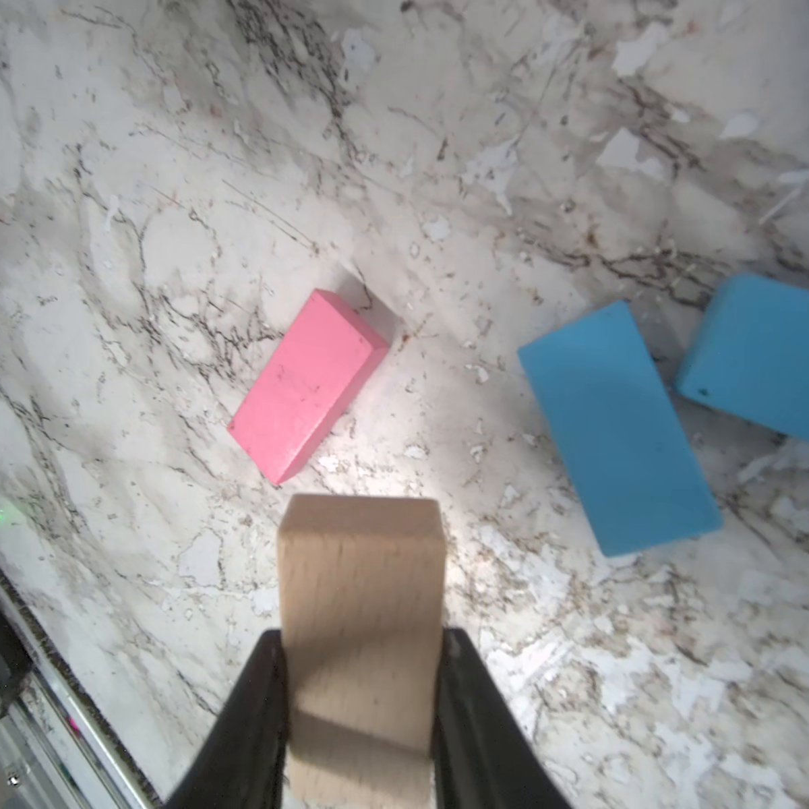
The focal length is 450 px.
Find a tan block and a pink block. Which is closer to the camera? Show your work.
Tan block: pixel (359, 549), depth ~ 7.8 cm
Pink block: pixel (328, 355), depth ~ 14.8 cm
Compare the depths: 7.8 < 14.8
Closer: tan block
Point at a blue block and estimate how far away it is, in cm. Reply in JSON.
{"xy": [593, 377], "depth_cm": 11.8}
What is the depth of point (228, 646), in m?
0.20
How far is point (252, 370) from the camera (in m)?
0.18
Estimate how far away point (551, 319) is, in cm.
13.4
